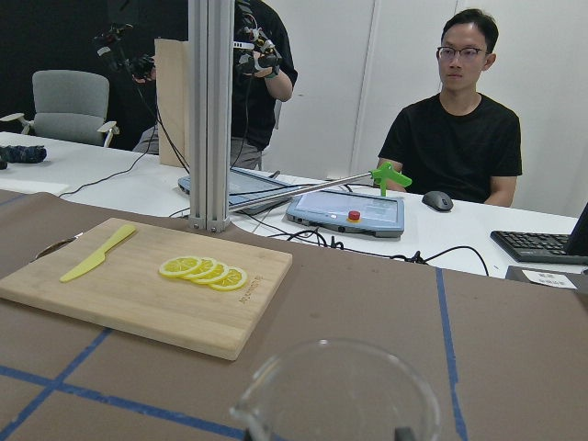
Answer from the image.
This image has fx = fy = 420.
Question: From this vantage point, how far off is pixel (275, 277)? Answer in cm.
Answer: It's roughly 60.6 centimeters from the lens.

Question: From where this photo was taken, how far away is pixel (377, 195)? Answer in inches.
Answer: 49.4 inches, roughly.

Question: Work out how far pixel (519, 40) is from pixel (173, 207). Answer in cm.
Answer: Roughly 205.8 centimeters in a straight line.

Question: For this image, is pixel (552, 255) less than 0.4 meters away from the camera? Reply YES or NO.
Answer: NO

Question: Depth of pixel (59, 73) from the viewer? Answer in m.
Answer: I'd say 2.467 meters.

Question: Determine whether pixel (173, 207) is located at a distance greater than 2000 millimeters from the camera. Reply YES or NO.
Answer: NO

